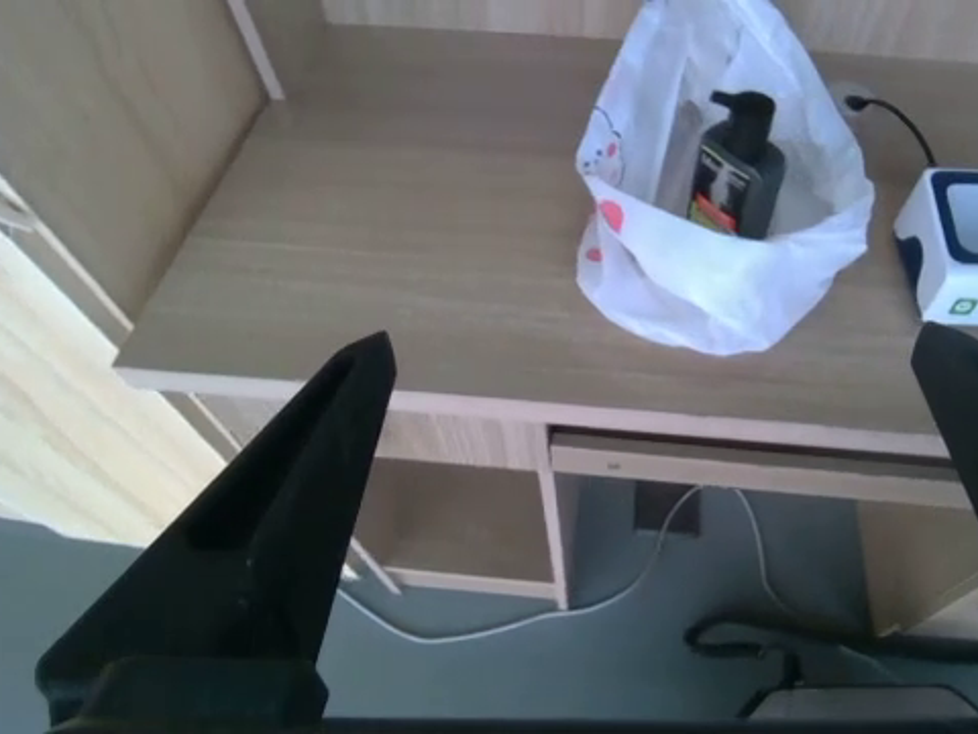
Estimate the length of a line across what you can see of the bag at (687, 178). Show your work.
Actual span ≈ 21.1 cm
Edge pixels: (581, 178), (866, 178)
Span in pixels = 866 - 581 = 285 px
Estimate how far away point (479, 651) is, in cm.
102.1
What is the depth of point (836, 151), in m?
0.54
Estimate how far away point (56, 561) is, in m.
1.12
